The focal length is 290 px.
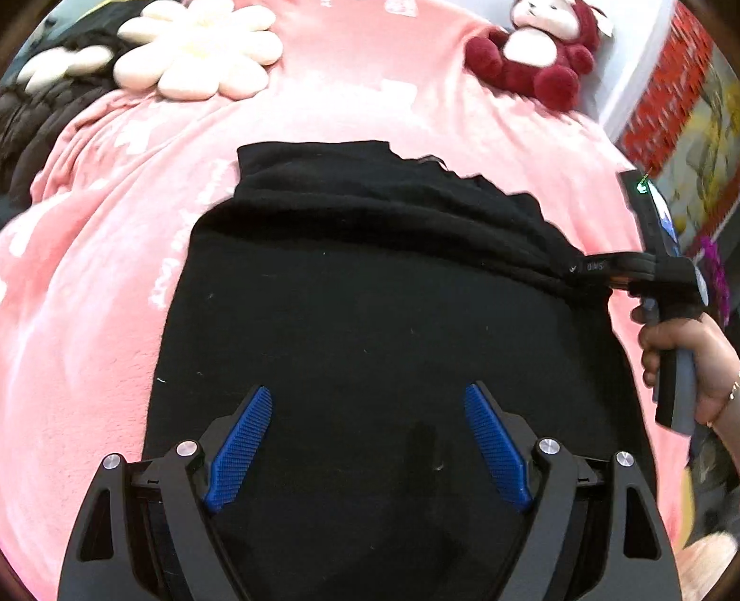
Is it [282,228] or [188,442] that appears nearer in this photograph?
[188,442]

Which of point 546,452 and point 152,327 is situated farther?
point 152,327

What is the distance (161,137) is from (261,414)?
1.703 ft

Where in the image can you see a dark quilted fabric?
(22, 116)

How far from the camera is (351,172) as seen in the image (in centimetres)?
25.0

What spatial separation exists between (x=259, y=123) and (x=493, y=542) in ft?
1.80

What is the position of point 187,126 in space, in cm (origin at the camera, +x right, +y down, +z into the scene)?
(-32.2, -31.3, 37.6)

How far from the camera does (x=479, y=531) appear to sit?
10.3cm

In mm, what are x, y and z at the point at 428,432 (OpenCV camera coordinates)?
(29, 64, 131)

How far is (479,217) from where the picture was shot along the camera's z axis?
23.6 centimetres

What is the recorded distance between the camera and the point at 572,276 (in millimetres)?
235

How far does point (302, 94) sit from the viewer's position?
0.58 m

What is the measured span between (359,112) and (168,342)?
2.024 ft

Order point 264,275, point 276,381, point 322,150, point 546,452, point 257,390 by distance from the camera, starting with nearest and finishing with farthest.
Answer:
point 546,452, point 257,390, point 276,381, point 264,275, point 322,150

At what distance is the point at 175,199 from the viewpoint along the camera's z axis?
0.21 metres

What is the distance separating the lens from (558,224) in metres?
0.47

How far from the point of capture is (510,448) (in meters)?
0.07

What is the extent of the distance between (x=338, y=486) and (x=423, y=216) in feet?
0.59
